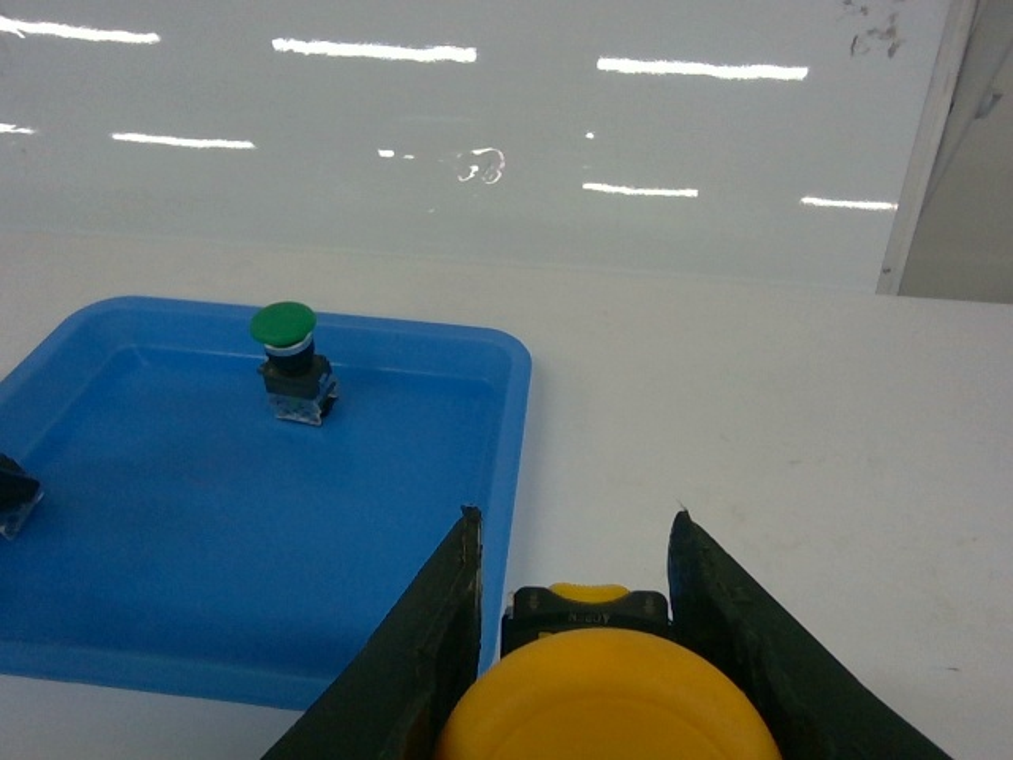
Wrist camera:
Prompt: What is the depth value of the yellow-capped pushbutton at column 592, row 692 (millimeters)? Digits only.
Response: 65

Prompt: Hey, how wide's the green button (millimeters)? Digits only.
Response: 39

